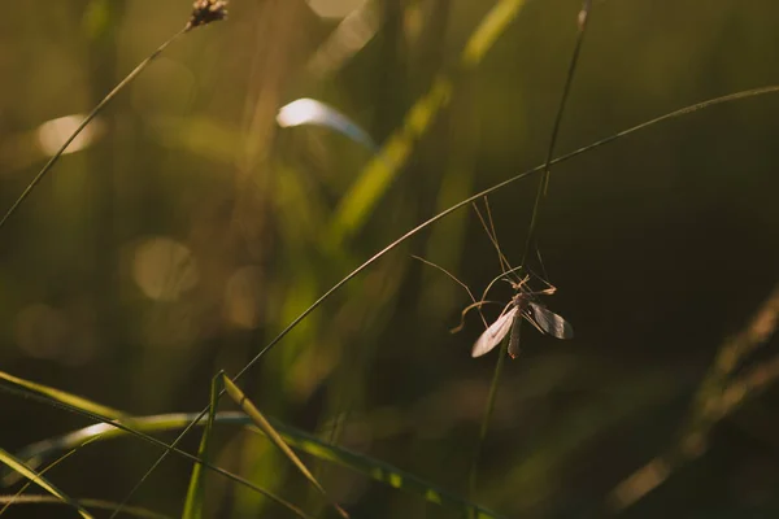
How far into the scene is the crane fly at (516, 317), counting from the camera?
~33.2 cm
